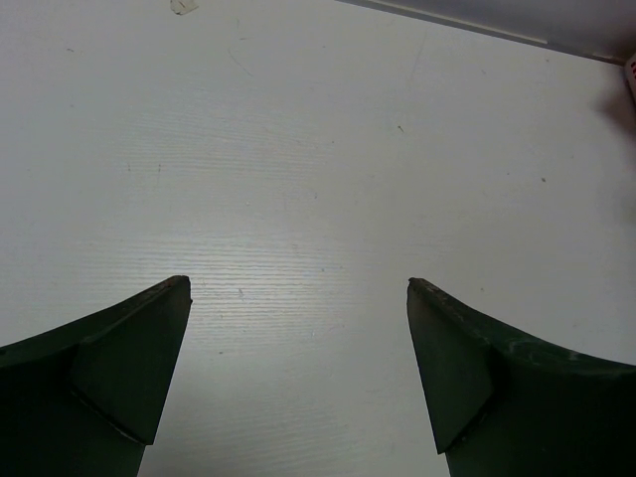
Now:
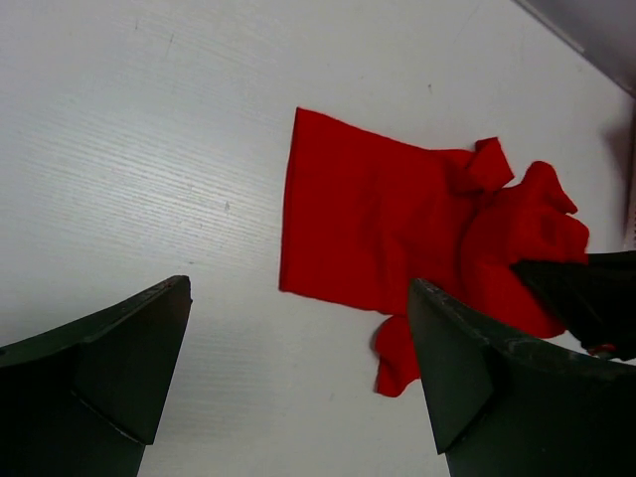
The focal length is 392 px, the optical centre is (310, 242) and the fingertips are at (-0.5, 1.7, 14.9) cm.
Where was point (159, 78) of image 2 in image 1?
[156, 202]
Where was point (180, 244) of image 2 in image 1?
[207, 339]
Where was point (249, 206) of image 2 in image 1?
[261, 286]
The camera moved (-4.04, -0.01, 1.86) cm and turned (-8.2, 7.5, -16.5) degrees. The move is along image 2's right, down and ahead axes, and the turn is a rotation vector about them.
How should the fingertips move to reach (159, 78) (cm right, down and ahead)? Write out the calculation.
In image 1: (156, 202)
Lens distortion: small
With the camera's turn undone = (156, 202) rotated by (8.2, -7.5, 16.5) degrees = (116, 86)
Parallax in x = 116 - 159 = -43 px
Pixels from centre = 116 - 310 = -194 px
Depth = (focal length * move right - pixels from centre * move ahead) / parallax = (392 * (-4.04) - (-194) * 1.86) / (-43) = (-1583.68 - (-360.84)) / (-43) = -1222.84 / (-43) = 28.4 cm
Right of the camera ~ -11.1 cm
Down from the camera ~ -12.0 cm
From the fingertips = (right, down, depth) - fingertips = (-11.1, -12.0, 28.4) - (-0.5, 1.7, 14.9) = (-10.6, -13.7, 13.5) cm
Between the fingers? no
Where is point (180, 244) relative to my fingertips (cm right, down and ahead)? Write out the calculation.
In image 1: (207, 339)
Lens distortion: small
With the camera's turn undone = (207, 339) rotated by (8.2, -7.5, 16.5) degrees = (137, 244)
Parallax in x = 137 - 180 = -43 px
Pixels from centre = 137 - 310 = -173 px
Depth = (focal length * move right - pixels from centre * move ahead) / parallax = (392 * (-4.04) - (-173) * 1.86) / (-43) = (-1583.68 - (-321.78)) / (-43) = -1261.9 / (-43) = 29.3 cm
Right of the camera = (x - centre x) * depth / focal length = (180 - 310) * 29.3 / 392 = -9.7 cm
Down from the camera = (y - centre y) * depth / focal length = (244 - 242) * 29.3 / 392 = 0.1 cm
From the fingertips = (right, down, depth) - fingertips = (-9.7, 0.1, 29.3) - (-0.5, 1.7, 14.9) = (-9.2, -1.6, 14.4) cm
Between the fingers? no
